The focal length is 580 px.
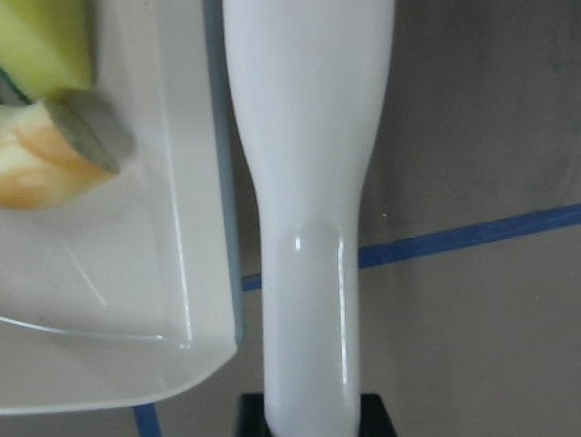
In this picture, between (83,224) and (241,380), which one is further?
(241,380)

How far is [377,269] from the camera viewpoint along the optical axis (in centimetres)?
26.7

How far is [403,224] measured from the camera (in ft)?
0.86

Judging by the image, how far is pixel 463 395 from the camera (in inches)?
11.35

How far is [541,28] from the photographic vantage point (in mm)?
251

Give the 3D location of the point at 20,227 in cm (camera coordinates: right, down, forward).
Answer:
(-11.3, 0.4, 23.8)

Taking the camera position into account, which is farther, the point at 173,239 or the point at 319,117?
the point at 173,239

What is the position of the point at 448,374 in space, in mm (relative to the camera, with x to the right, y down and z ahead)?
(77, 76, 284)

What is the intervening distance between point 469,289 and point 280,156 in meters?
0.17

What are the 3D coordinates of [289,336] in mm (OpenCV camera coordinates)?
(0, 28, 136)

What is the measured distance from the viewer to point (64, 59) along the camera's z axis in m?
0.19

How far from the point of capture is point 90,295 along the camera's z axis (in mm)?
248

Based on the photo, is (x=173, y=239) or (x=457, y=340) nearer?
(x=173, y=239)

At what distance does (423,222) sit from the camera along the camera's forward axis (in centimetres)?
26.5

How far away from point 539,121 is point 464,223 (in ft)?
0.18

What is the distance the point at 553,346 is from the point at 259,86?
22.8 cm

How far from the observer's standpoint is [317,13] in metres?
0.13

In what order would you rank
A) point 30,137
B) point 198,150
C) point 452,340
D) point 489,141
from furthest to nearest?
point 452,340
point 489,141
point 198,150
point 30,137

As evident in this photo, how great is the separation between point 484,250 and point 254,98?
175 millimetres

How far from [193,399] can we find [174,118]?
0.446ft

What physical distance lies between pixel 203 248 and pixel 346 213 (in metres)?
0.11

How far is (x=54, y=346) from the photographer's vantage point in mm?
249

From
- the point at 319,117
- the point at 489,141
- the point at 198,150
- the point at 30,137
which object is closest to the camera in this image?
the point at 319,117
